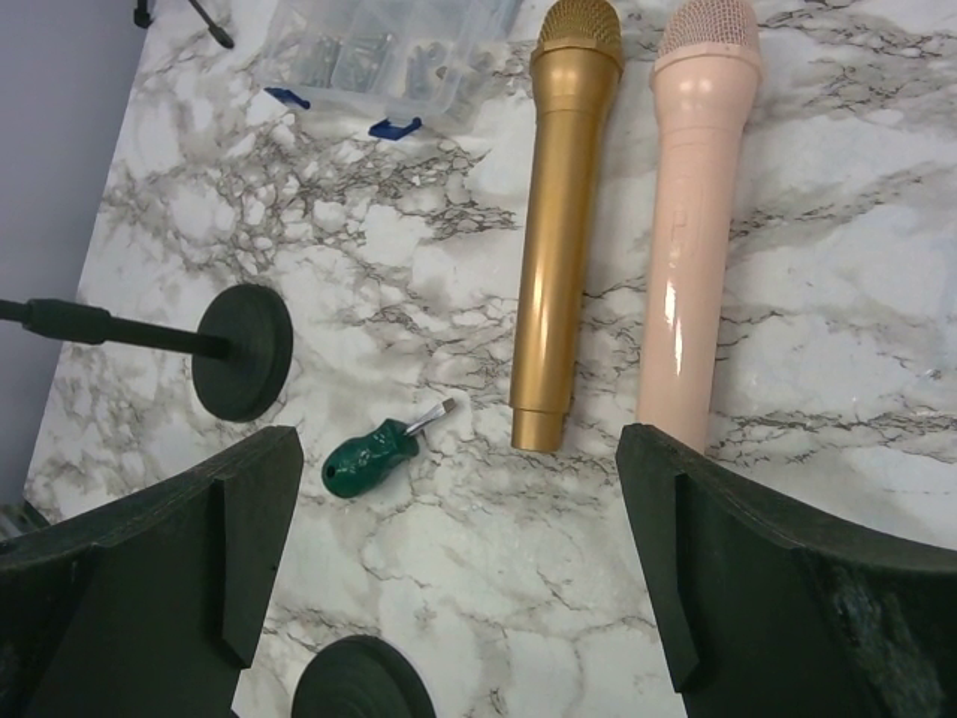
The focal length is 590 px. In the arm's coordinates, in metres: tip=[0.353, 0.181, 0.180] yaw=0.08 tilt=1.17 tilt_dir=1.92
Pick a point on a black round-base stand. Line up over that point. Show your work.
Black round-base stand: pixel (356, 679)
Going straight down, the gripper lands at: (652, 464)
Offset right in the picture ~ -0.180 m
Offset up in the picture ~ -0.119 m
Picture right, in the arm's axes = (cos(yaw), sin(yaw)) = (cos(0.08), sin(0.08)) = (0.997, 0.080)
Picture up, in the arm's axes = (-sin(yaw), cos(yaw)) = (-0.080, 0.997)
Move = offset right * picture right + offset up * picture up = -0.180 * (0.997, 0.080) + (-0.119) * (-0.080, 0.997) = (-0.170, -0.133) m
Target = tip + move = (0.353, 0.181) + (-0.170, -0.133) = (0.183, 0.048) m
Length of the move = sqrt((-0.170)**2 + (-0.133)**2) = 0.216 m
Lined up already (within 0.02 m)? 0.216 >= 0.02, so no
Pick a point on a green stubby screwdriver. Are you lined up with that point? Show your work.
Green stubby screwdriver: pixel (361, 464)
Going straight down, the gripper lands at: (652, 464)
Offset right in the picture ~ -0.165 m
Offset up in the picture ~ 0.005 m
Picture right, in the arm's axes = (cos(yaw), sin(yaw)) = (cos(0.08), sin(0.08)) = (0.997, 0.080)
Picture up, in the arm's axes = (-sin(yaw), cos(yaw)) = (-0.080, 0.997)
Move = offset right * picture right + offset up * picture up = -0.165 * (0.997, 0.080) + 0.005 * (-0.080, 0.997) = (-0.165, -0.008) m
Target = tip + move = (0.353, 0.181) + (-0.165, -0.008) = (0.188, 0.173) m
Length of the move = sqrt((-0.165)**2 + (-0.008)**2) = 0.165 m
Lined up (within 0.02 m)? 0.165 >= 0.02, so no
